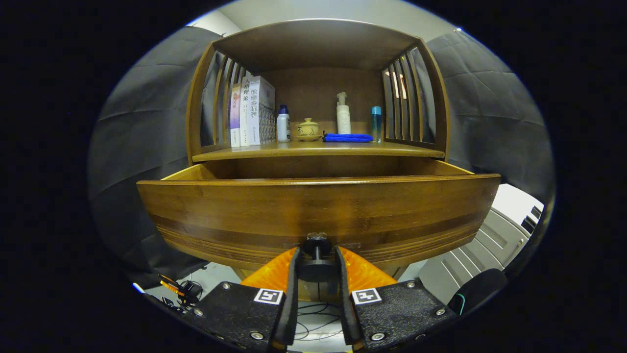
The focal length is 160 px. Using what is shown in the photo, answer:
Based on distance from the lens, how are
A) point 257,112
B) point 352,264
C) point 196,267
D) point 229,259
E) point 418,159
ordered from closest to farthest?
point 352,264 → point 229,259 → point 418,159 → point 257,112 → point 196,267

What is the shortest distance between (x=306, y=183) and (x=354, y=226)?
0.211 feet

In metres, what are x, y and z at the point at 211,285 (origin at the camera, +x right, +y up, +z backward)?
(-0.625, -0.699, -0.590)

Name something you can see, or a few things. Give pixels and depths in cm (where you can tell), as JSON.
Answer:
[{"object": "small dark knob", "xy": [316, 255]}, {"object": "wooden drawer", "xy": [318, 206], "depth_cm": 13.7}, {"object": "bench", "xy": [318, 150], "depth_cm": 25.6}]

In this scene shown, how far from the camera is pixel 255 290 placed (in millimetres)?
64

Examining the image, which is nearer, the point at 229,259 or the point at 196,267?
the point at 229,259

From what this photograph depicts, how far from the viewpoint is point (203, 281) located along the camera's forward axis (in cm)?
59.9

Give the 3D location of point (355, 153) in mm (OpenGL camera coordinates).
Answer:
(64, 56, -256)

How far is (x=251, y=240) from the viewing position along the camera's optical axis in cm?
15.1

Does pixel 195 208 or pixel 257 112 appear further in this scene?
pixel 257 112

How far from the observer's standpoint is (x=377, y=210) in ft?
0.450

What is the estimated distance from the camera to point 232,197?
13.6cm

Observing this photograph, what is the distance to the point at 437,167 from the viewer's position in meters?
0.255

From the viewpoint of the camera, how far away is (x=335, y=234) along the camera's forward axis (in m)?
0.145

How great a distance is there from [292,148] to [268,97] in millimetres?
337

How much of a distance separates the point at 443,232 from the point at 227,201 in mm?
254

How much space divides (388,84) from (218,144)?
63.2cm

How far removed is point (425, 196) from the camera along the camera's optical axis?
0.434 ft
